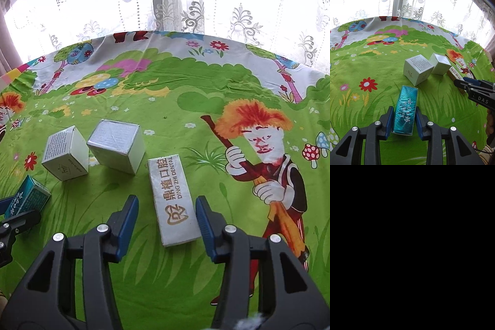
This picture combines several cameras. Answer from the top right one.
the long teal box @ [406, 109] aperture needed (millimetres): 26
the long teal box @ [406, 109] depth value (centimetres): 10.0
